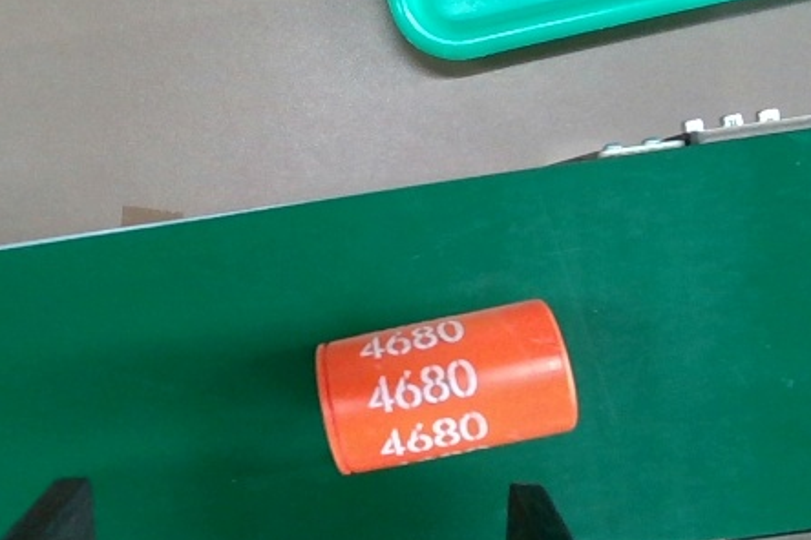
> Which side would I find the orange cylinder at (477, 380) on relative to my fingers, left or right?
right
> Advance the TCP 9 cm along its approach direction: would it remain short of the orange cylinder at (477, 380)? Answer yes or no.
no
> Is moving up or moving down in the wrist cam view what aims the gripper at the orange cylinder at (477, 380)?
up
